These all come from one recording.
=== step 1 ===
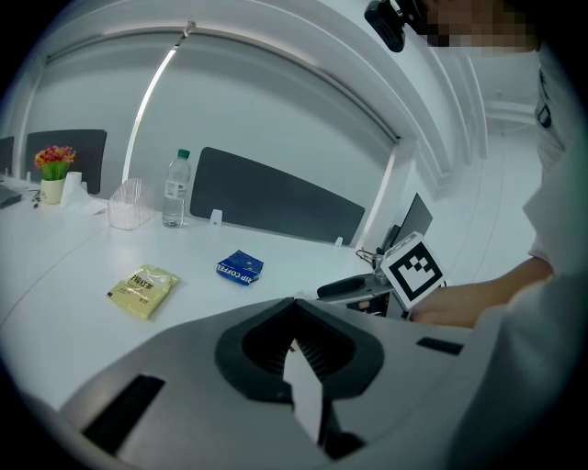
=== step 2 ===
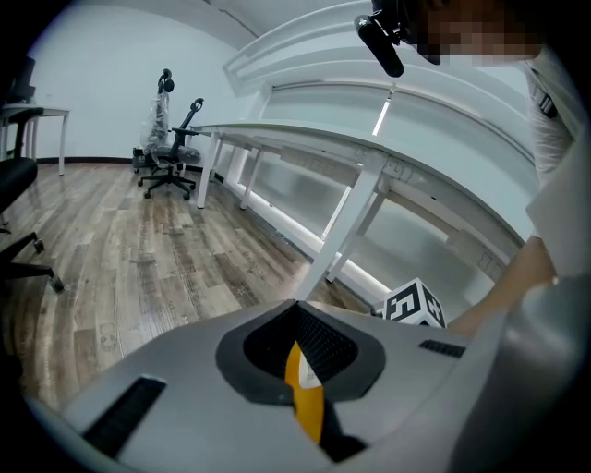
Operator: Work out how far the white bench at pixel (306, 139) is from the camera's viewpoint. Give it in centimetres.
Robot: 43
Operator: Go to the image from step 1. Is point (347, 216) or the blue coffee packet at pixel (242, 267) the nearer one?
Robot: blue coffee packet at pixel (242, 267)
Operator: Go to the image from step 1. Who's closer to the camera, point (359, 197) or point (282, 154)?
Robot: point (282, 154)
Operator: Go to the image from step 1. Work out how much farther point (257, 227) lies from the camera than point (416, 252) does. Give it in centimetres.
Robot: 40
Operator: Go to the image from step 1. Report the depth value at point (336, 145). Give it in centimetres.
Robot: 80
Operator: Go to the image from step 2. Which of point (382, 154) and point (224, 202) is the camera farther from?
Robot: point (224, 202)
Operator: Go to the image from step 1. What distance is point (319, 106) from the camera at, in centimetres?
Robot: 67
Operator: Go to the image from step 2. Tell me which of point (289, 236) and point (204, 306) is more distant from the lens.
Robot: point (289, 236)
